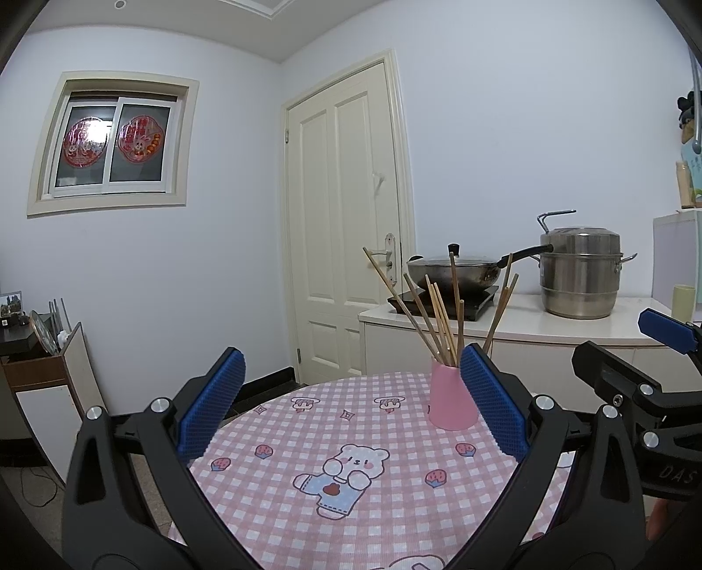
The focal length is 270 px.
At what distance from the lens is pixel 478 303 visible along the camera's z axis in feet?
2.110

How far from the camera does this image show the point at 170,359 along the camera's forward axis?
1.228 m

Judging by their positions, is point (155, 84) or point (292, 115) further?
point (292, 115)

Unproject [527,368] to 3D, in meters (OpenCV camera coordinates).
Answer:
(0.398, 0.223, 0.499)

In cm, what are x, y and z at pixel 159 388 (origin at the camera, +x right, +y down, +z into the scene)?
(-110.5, 67.2, 114.7)

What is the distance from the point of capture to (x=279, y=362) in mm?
1816

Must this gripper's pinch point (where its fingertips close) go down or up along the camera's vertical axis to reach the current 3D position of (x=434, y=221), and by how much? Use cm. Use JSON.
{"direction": "up", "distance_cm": 24.8}

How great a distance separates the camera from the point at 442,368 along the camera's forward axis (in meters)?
0.336

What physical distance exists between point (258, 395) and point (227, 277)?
82.5 cm

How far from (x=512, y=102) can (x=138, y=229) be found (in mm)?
1884

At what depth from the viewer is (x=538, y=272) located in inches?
34.19

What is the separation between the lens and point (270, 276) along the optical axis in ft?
5.768

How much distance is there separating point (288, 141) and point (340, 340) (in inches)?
53.17

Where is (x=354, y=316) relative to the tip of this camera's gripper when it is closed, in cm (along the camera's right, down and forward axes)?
(1.0, 21.8, 134.0)

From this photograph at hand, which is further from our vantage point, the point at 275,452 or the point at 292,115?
the point at 292,115

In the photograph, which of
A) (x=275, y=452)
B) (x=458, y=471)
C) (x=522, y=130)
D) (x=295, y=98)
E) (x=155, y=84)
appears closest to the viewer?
(x=458, y=471)

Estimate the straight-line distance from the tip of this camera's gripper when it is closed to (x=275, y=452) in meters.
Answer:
0.295

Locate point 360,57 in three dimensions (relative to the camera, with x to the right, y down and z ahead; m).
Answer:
(0.044, -1.264, 1.250)

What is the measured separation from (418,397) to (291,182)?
5.202ft

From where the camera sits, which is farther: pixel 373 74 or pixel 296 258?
pixel 296 258

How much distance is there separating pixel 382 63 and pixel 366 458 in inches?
64.60

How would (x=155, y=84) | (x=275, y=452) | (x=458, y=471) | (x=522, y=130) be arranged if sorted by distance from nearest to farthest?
(x=458, y=471) < (x=275, y=452) < (x=522, y=130) < (x=155, y=84)

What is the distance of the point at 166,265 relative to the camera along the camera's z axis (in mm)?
1236

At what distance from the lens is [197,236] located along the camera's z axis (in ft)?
4.508

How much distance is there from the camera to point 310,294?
1684 millimetres

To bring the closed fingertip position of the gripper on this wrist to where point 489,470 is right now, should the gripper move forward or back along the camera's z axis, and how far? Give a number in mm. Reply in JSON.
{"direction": "forward", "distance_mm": 99}

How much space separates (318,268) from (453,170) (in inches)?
37.13
